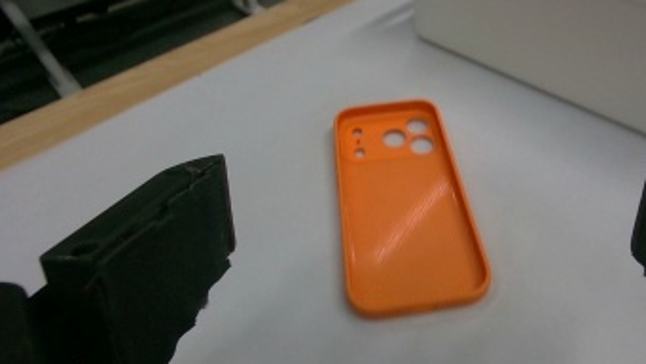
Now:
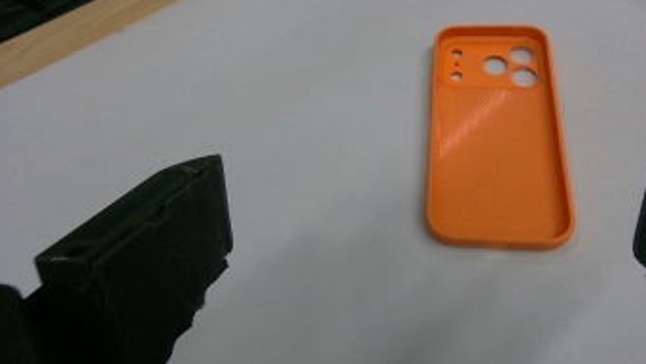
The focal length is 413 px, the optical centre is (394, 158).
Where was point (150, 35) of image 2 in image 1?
out of view
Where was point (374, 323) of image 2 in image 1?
out of view
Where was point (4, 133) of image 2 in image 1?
out of view
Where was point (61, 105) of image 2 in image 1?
out of view
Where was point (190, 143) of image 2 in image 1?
out of view
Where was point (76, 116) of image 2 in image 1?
out of view
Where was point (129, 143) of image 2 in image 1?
out of view
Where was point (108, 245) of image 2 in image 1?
on the gripper
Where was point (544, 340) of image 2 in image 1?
out of view
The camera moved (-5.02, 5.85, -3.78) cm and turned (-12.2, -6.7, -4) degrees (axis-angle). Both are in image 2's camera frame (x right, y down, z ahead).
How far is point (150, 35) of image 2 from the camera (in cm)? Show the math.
Match in image 1: out of view, so can't triangulate
Depth ≈ 32.3 cm
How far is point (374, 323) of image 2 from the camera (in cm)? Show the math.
Match in image 1: out of view, so can't triangulate
Depth ≈ 19.6 cm
